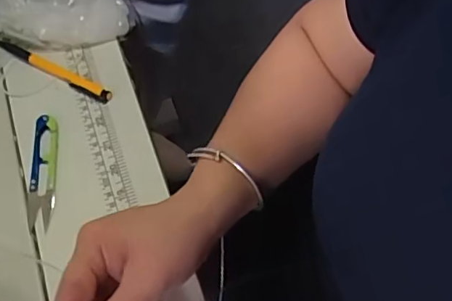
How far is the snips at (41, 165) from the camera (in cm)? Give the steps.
Opposite edges: (51, 115), (44, 231)
Physical span ≈ 10.0 cm
Span in the image = √((51 - 44)² + (231 - 115)²) = 116 px
Focal length ≈ 530 px
Distance = focal length · physical span / span in the image = 530 · 10.0 / 116 = 45.7 cm
